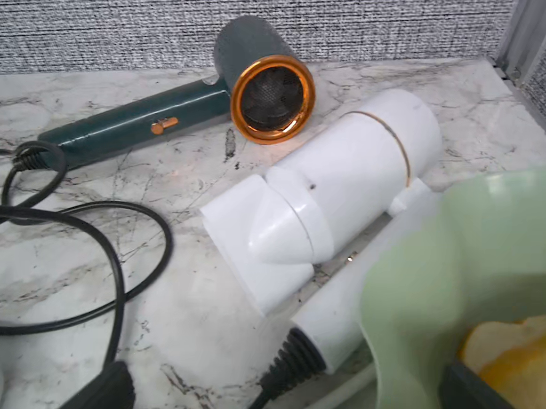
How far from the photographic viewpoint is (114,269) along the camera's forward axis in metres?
0.20

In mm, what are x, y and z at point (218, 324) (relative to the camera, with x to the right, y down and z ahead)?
(-32, 67, 192)

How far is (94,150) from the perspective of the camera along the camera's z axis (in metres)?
0.28

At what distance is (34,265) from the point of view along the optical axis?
233mm

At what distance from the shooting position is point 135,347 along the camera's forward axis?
18.9cm

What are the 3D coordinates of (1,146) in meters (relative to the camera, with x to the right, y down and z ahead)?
(-0.274, -0.054, 0.334)

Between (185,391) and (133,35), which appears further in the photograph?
(133,35)

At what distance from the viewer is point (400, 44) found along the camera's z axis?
1.248ft

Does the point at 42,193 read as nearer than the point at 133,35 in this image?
Yes

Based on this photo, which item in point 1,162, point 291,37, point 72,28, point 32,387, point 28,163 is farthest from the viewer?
point 72,28

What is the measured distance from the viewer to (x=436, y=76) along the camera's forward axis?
0.35 metres

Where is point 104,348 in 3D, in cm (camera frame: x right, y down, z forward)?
(-9.8, 7.8, 19.0)

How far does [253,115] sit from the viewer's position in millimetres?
283

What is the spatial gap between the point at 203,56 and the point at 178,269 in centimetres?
29.2

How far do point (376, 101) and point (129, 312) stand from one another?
0.21m

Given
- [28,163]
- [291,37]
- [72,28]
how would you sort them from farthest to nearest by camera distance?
[72,28]
[291,37]
[28,163]

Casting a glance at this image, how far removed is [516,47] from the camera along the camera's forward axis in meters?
0.34

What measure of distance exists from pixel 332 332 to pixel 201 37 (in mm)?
379

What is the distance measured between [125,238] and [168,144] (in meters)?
0.10

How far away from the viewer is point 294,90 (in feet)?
0.91

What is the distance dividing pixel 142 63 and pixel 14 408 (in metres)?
0.38

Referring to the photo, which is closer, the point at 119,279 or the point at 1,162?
the point at 119,279

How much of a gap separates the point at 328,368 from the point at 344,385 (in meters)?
0.01
